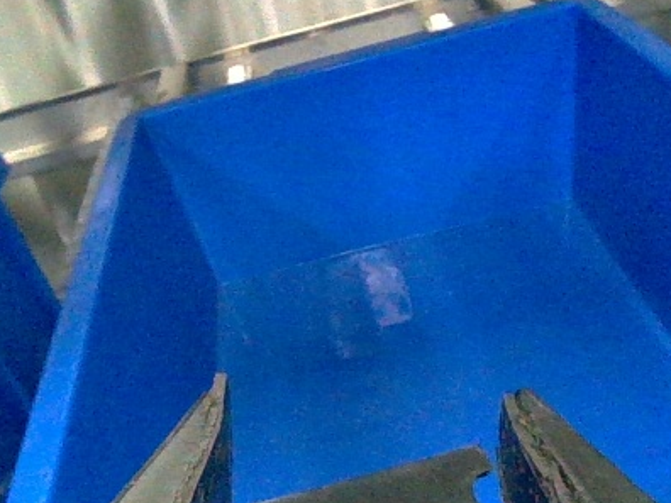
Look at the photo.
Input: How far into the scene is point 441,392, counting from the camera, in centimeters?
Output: around 45.2 cm
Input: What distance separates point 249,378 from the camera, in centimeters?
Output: around 49.8 cm
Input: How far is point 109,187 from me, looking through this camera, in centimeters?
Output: around 41.5 cm
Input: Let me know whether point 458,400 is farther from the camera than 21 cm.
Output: yes
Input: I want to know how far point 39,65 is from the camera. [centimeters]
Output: around 100.6 cm
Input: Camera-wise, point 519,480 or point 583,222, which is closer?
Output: point 519,480
